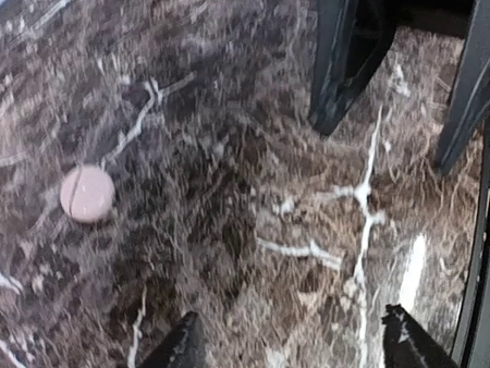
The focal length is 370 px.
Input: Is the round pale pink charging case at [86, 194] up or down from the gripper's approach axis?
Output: Go down.
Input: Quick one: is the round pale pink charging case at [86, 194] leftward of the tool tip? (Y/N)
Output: Y
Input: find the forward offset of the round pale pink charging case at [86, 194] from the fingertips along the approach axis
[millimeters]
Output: 167 mm ahead.
